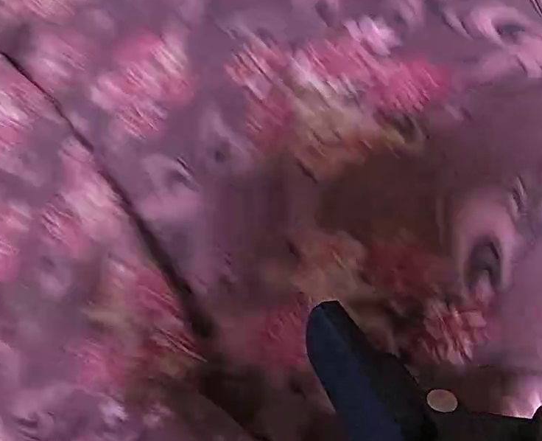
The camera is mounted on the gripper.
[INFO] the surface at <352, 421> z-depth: 3.4 inches
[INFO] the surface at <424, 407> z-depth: 3.1 inches
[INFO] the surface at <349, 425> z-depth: 3.5 inches
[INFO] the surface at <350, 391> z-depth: 3.5 inches
